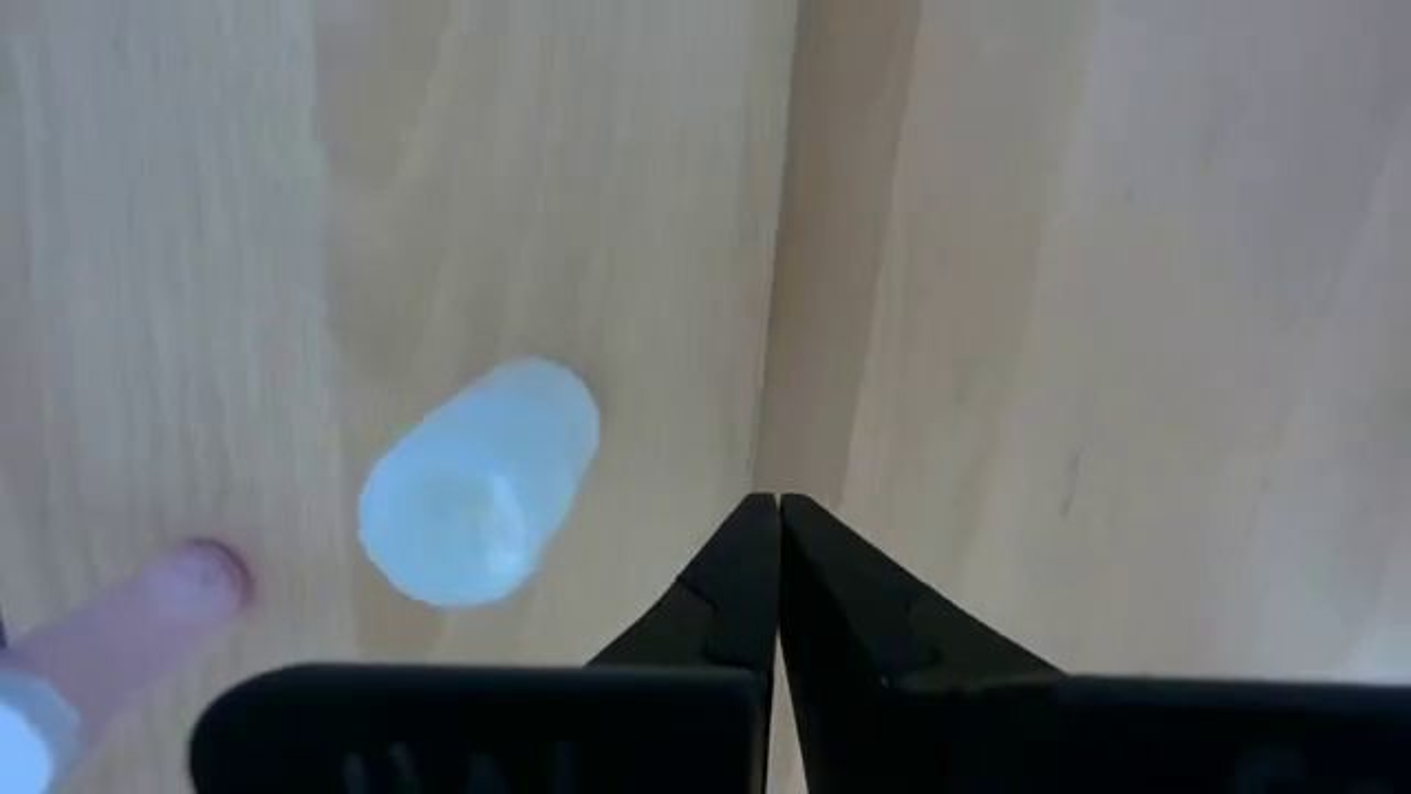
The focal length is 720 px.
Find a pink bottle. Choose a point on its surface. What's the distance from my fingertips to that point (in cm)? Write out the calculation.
Where the fingertips would meet: pixel (778, 528), depth ≈ 11.0 cm
Pink bottle: pixel (84, 662), depth ≈ 14.1 cm
Forward = object depth - fingertip depth = 14.1 - 11.0 = 3.1 cm
Right of the fingertips ≈ -13.6 cm
Down from the fingertips ≈ 3.3 cm
Straight-line distance = √(forward² + right² + down²) = √(3.1² + (-13.6)² + 3.3²) = 14.3 cm
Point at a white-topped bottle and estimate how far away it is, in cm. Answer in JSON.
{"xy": [472, 484], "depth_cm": 12.0}
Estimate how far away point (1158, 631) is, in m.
0.248
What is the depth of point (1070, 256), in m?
0.211
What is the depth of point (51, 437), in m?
0.176
